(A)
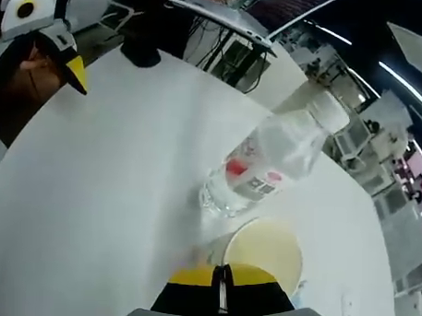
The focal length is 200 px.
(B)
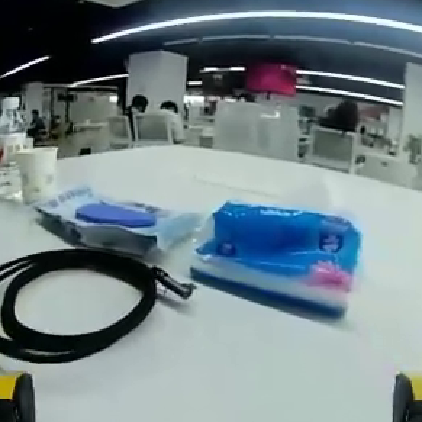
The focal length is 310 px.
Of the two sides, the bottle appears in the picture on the left.
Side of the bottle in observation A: right.
